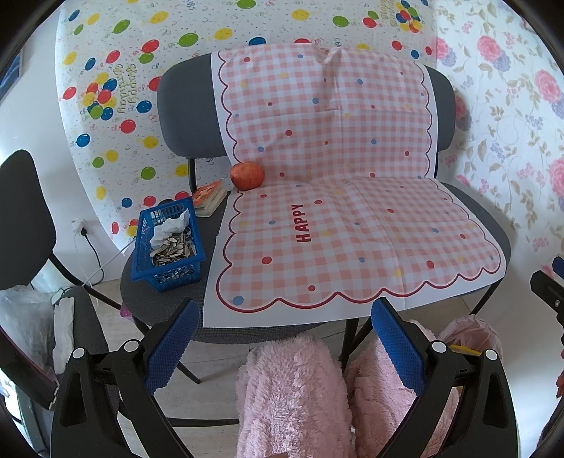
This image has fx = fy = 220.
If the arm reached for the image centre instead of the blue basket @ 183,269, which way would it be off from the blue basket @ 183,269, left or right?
right

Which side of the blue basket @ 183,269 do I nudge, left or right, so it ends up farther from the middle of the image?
right

